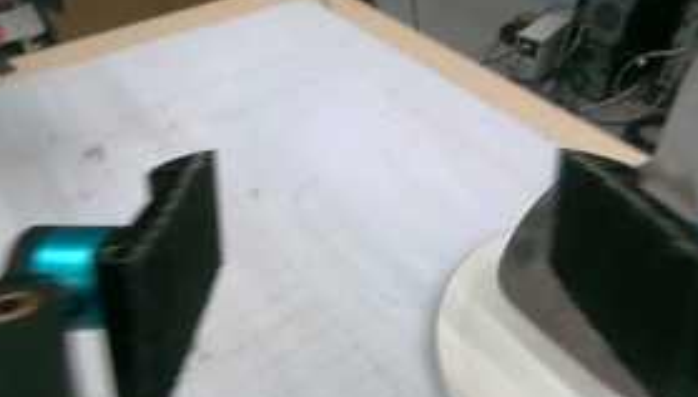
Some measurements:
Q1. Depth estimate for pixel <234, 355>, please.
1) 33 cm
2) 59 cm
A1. 1)

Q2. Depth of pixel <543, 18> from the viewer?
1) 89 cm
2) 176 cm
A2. 2)

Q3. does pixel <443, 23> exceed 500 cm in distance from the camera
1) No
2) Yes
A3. 1)

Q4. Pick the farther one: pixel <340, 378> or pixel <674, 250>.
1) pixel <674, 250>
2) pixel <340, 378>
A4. 2)

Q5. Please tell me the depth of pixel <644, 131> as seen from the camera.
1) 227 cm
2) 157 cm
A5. 2)

